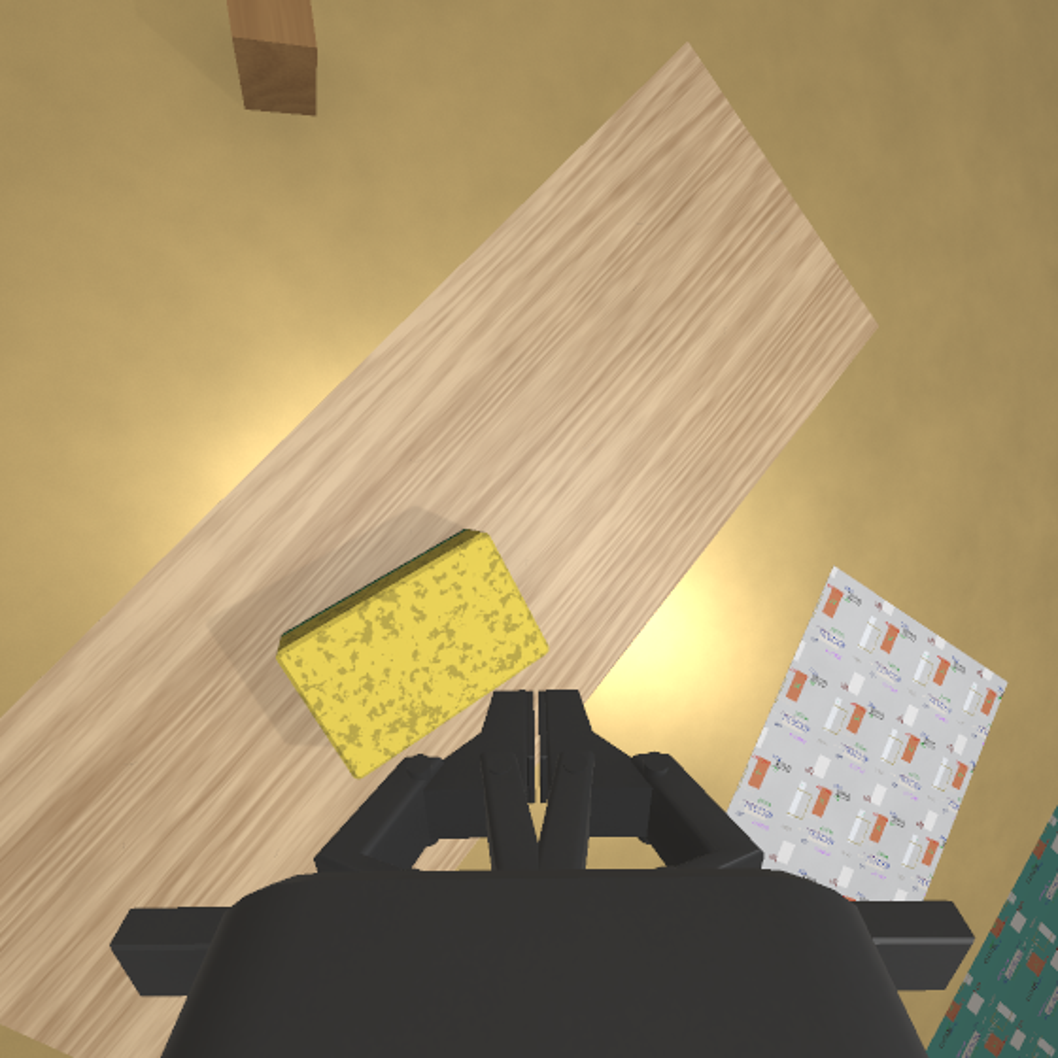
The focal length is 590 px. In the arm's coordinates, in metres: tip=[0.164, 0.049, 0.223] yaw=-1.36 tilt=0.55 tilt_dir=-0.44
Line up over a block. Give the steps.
Block: at (276, 55)
Spot straight below the gripper: (426, 605)
Error right in the picture ~ -0.055 m
Error up in the picture ~ 0.226 m
Picture right, in the arm's axes = (cos(yaw), sin(yaw)) = (cos(-1.36), sin(-1.36)) = (0.209, -0.978)
Picture up, in the arm's axes = (-sin(yaw), cos(yaw)) = (0.978, 0.209)
Move = error right * picture right + error up * picture up = -0.055 * (0.209, -0.978) + 0.226 * (0.978, 0.209) = (0.210, 0.101) m
Target = tip + move = (0.164, 0.049) + (0.210, 0.101) = (0.374, 0.150) m
Length of the move = sqrt(0.210**2 + 0.101**2) = 0.233 m
Lined up already (within 0.02 m)? 0.233 >= 0.02, so no
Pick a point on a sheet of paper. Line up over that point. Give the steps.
Sheet of paper: at (866, 749)
Spot straight below the gripper: (426, 605)
Error right in the picture ~ 0.316 m
Error up in the picture ~ -0.132 m
Picture right, in the arm's axes = (cos(yaw), sin(yaw)) = (cos(-1.36), sin(-1.36)) = (0.209, -0.978)
Picture up, in the arm's axes = (-sin(yaw), cos(yaw)) = (0.978, 0.209)
Move = error right * picture right + error up * picture up = 0.316 * (0.209, -0.978) + (-0.132) * (0.978, 0.209) = (-0.063, -0.337) m
Target = tip + move = (0.164, 0.049) + (-0.063, -0.337) = (0.101, -0.288) m
Length of the move = sqrt((-0.063)**2 + (-0.337)**2) = 0.343 m
Lined up already (within 0.02 m)? 0.343 >= 0.02, so no
